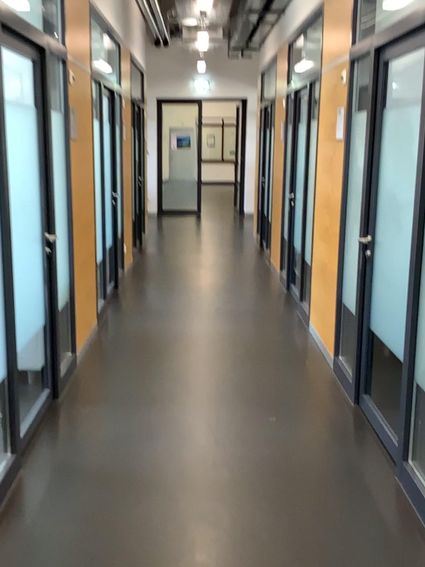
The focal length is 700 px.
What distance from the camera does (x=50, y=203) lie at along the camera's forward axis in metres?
4.13

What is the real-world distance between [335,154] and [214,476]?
246 centimetres

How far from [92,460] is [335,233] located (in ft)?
7.84

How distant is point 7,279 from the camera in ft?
11.6

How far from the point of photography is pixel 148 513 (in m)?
2.97

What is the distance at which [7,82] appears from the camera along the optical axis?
326 centimetres

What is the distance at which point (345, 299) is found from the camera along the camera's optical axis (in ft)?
15.4

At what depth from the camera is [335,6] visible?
4708 mm

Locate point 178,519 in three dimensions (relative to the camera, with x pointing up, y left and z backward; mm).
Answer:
(-988, 145, -2924)

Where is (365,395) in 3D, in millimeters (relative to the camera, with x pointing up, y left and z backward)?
(-688, -942, -4373)

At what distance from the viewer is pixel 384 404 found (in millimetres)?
4154

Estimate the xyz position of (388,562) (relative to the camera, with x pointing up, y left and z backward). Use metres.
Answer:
(-1.05, -0.66, -2.66)

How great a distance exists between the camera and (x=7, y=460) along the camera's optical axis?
129 inches

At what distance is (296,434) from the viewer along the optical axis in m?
3.80
